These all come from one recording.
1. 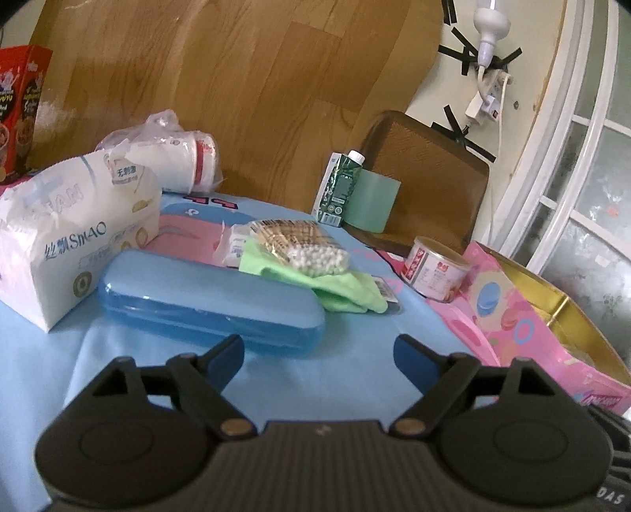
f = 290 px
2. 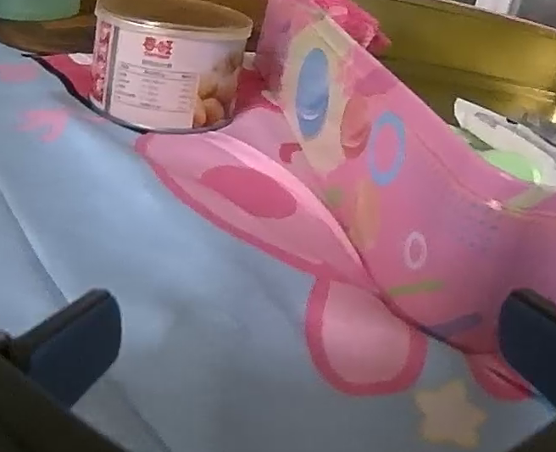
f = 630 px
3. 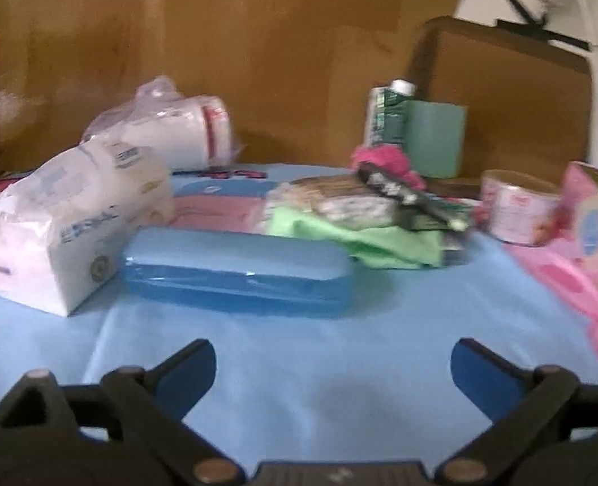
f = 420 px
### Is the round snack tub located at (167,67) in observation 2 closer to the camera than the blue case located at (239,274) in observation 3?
Nope

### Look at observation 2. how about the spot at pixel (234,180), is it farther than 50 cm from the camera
Nope

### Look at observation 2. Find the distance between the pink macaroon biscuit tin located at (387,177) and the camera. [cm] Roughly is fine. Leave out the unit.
24

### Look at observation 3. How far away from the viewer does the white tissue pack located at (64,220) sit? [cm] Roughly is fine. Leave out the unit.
21

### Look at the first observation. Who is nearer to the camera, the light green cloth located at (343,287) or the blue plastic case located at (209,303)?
blue plastic case

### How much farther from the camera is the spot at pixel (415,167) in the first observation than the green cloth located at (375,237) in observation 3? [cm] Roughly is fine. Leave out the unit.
26

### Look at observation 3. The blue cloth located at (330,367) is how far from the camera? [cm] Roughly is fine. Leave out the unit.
21

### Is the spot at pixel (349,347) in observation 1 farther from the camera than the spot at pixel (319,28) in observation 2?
Nope

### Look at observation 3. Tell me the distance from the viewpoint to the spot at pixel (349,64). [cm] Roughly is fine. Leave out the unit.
55

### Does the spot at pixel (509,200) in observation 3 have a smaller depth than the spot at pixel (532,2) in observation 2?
Yep

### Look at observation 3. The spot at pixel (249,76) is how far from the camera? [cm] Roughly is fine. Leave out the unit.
54

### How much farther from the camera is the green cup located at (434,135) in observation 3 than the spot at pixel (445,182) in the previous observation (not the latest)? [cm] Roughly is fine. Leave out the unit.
32

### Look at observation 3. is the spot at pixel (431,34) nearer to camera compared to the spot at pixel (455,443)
Nope

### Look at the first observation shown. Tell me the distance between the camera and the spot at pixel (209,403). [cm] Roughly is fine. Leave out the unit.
7

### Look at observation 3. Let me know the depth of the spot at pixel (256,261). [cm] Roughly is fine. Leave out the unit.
24

